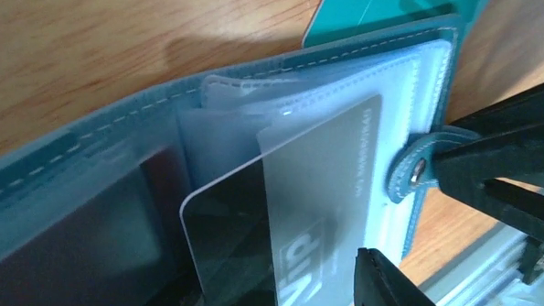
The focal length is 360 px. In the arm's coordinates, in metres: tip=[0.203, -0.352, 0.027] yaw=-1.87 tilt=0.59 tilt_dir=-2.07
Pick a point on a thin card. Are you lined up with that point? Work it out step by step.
Thin card: pixel (275, 229)
Going straight down, the gripper lands at: (292, 267)
Offset right in the picture ≈ -0.006 m
Offset up in the picture ≈ 0.020 m
Picture right, in the arm's axes = (cos(yaw), sin(yaw)) = (cos(-1.87), sin(-1.87)) = (-0.295, -0.956)
Picture up, in the arm's axes = (-sin(yaw), cos(yaw)) = (0.956, -0.295)
Move = offset right × picture right + offset up × picture up = -0.006 × (-0.295, -0.956) + 0.020 × (0.956, -0.295) = (0.021, 0.000) m
Goal = tip + move = (0.203, -0.352) + (0.021, 0.000) = (0.224, -0.352) m
Length of the move = √(0.021² + 0.000²) = 0.021 m
Lined up (within 0.02 m)? 0.021 ≥ 0.02, so no
